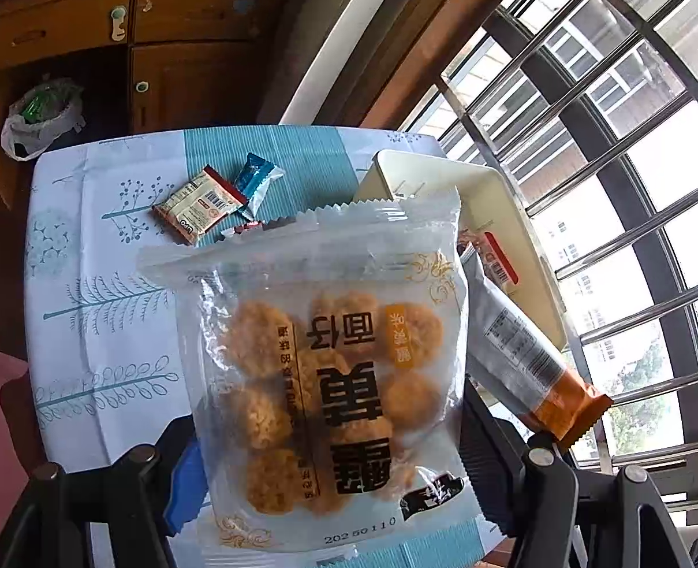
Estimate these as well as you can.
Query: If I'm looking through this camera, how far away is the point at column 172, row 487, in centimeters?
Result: 6.5 cm
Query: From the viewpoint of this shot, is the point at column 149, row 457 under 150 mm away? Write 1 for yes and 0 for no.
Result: 1
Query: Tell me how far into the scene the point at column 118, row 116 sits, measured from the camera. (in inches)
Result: 37.8 in
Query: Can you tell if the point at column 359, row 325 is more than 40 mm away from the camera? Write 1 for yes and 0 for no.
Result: 1
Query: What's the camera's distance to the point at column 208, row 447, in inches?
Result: 3.3 in
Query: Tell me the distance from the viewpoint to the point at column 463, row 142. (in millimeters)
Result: 646 mm
